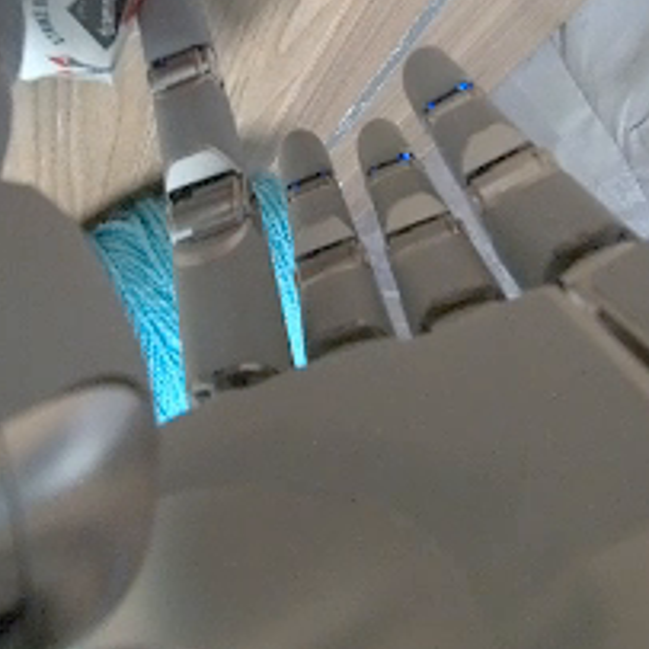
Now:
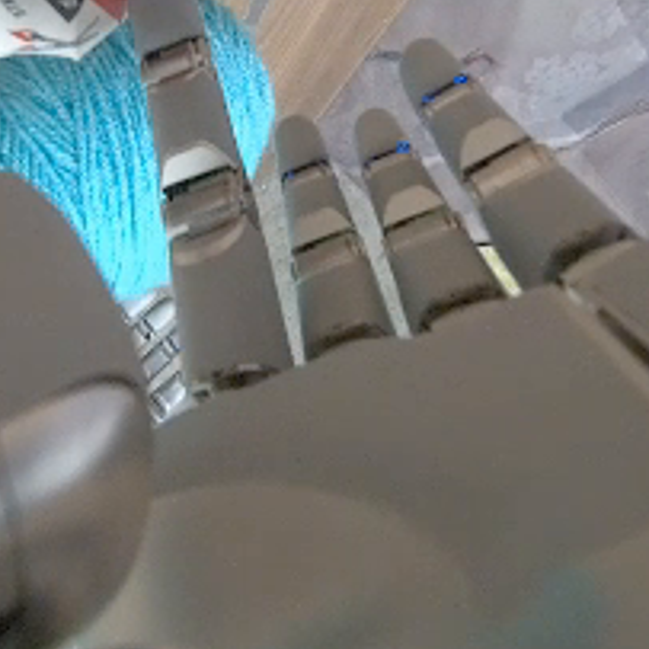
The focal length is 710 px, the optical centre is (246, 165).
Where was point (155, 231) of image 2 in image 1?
hidden
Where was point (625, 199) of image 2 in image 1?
hidden
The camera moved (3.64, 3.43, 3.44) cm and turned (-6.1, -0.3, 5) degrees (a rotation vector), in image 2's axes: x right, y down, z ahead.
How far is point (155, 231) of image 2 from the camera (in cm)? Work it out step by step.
In image 1: hidden, so can't triangulate
Depth by eye ≈ 25.7 cm
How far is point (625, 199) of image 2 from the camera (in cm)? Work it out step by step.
In image 1: hidden, so can't triangulate
Depth by eye ≈ 60.5 cm
